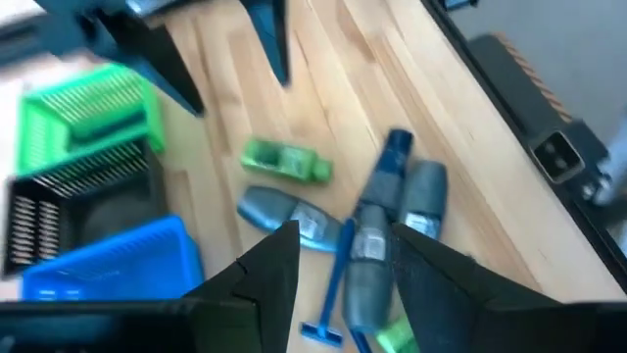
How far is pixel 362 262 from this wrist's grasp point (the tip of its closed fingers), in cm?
17.9

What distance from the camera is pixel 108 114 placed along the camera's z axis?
0.423 m

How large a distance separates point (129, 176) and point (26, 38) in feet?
1.069

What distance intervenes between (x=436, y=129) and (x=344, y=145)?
0.350 feet

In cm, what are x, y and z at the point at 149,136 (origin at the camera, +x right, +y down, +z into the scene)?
(-18.2, -4.7, 34.4)

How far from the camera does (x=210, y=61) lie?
44.3 cm

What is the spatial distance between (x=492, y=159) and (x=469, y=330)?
0.326 m

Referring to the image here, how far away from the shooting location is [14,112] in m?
0.445

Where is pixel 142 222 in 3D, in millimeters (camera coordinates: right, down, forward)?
(-195, 47, 353)

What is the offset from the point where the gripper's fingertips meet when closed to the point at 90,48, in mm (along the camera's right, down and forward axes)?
(-153, -102, 90)

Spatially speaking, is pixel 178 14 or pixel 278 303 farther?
pixel 178 14

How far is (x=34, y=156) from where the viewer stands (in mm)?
357

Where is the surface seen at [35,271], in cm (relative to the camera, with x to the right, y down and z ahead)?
(-25.6, 8.3, 28.6)

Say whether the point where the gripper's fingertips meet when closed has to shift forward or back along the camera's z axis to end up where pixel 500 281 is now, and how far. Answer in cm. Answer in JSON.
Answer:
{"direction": "back", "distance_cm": 4.4}

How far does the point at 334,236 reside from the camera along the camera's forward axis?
1.003 ft

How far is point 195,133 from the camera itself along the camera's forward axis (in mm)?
397

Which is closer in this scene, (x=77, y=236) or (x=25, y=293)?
(x=25, y=293)

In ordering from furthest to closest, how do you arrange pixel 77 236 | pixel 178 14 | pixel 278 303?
pixel 178 14, pixel 77 236, pixel 278 303

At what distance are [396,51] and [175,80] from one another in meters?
0.292

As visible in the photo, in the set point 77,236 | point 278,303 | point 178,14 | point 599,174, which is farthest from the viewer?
point 178,14

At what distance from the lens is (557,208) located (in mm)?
313

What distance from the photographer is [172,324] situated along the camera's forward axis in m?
0.035

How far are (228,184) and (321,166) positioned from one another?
0.367 feet

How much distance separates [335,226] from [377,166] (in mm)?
80

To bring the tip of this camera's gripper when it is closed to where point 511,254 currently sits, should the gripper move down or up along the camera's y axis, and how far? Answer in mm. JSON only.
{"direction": "down", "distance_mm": 52}

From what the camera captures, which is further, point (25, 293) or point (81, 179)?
point (81, 179)

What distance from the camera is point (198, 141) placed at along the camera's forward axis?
391 millimetres
